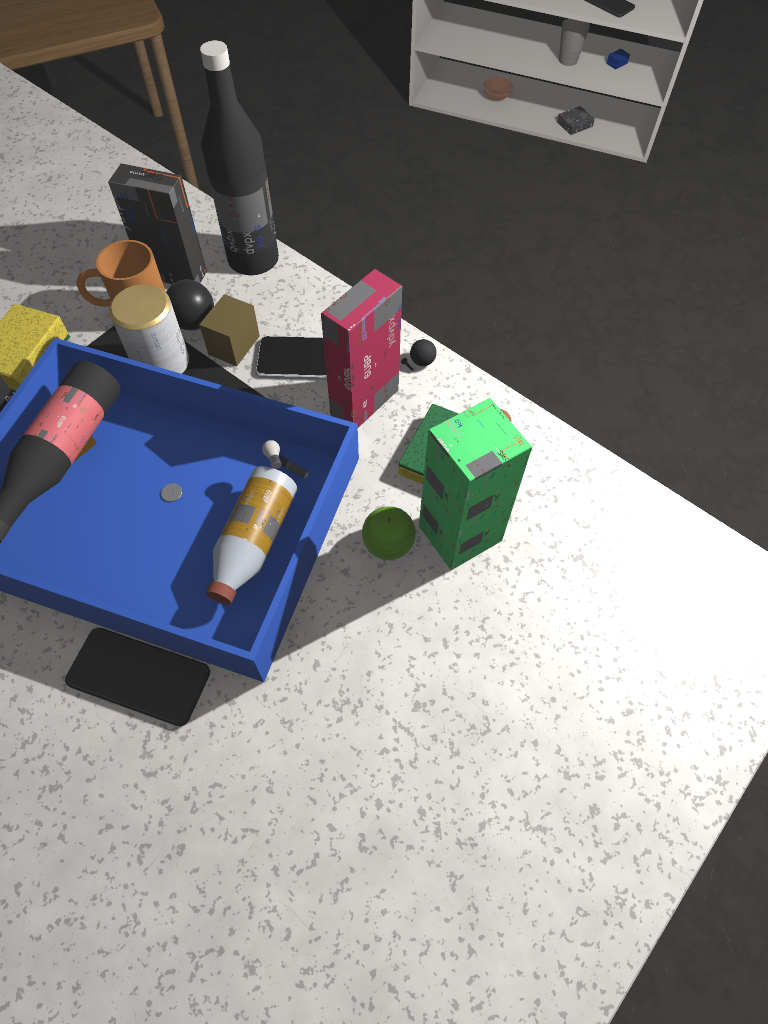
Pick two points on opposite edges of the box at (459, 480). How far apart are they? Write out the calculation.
Physical size ~ 10.2 cm
Edge pixels: (424, 469), (515, 498)
Size in the image = sqrt((515 - 424)**2 + (498 - 469)**2) = 96 px
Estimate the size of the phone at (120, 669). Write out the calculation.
Physical size ~ 14.3 cm
Edge pixels: (78, 654), (199, 697)
Size in the image = sqrt((199 - 78)**2 + (697 - 654)**2) = 128 px
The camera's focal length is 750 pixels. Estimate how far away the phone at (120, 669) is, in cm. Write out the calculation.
Depth = focal length * physical size / size in the image = 750 * 14.3 / 128 = 83.8 cm
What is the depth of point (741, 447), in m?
1.737
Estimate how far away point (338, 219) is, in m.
2.101
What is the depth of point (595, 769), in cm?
75.6
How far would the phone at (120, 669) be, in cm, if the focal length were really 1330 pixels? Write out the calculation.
Depth = focal length * physical size / size in the image = 1330 * 14.3 / 128 = 148.6 cm
